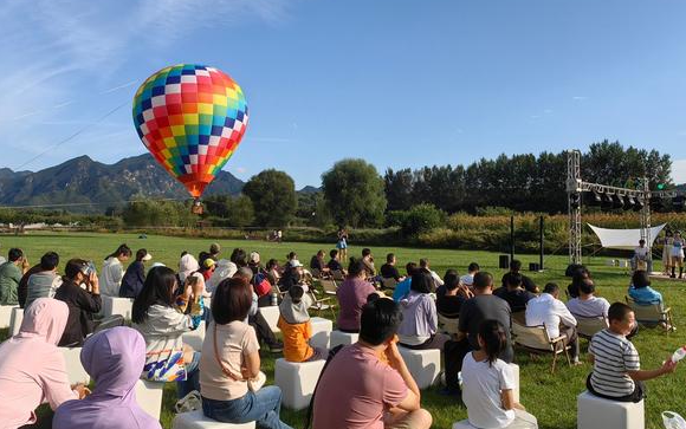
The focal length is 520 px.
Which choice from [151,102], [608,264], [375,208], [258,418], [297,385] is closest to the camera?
[258,418]

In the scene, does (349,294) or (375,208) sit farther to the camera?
(375,208)

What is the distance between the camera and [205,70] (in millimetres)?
15955

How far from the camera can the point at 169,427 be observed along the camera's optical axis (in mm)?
4848

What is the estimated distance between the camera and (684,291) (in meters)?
14.6

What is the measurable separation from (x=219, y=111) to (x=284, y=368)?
11.6 meters

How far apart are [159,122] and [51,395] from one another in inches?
523

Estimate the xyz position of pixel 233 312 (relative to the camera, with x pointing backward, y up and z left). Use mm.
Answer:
(-3787, -716, 796)

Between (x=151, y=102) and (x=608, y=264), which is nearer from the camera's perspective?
(x=151, y=102)

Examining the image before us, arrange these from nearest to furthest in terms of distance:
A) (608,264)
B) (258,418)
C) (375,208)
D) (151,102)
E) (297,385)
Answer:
(258,418) → (297,385) → (151,102) → (608,264) → (375,208)

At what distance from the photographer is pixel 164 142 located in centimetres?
1574

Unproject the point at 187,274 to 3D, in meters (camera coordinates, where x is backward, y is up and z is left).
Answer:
(-8.76, -1.02, 2.61)

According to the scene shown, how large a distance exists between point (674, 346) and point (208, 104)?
12.9 metres

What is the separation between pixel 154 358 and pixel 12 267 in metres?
5.53

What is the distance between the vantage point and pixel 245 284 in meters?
3.91

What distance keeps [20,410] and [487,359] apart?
3010mm

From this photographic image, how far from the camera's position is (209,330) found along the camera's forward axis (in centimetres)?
396

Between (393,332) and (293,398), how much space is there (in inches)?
108

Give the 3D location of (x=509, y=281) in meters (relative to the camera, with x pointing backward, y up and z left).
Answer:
(-7.60, -1.00, -2.45)

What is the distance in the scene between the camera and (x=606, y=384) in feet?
14.6

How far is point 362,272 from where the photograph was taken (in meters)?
7.22

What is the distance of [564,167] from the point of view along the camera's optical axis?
231ft

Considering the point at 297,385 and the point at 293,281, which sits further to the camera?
the point at 293,281
